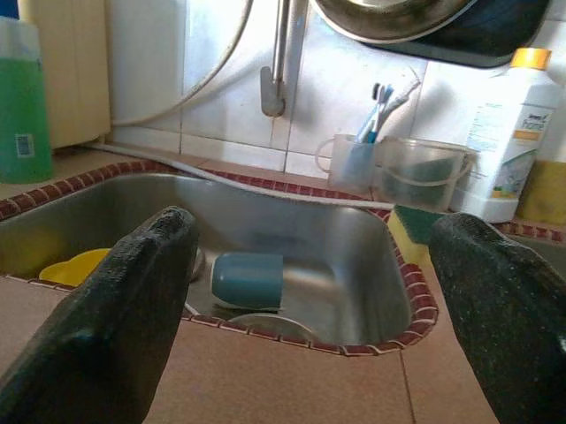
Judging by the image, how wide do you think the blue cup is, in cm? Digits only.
9.2
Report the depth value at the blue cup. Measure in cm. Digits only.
46.3
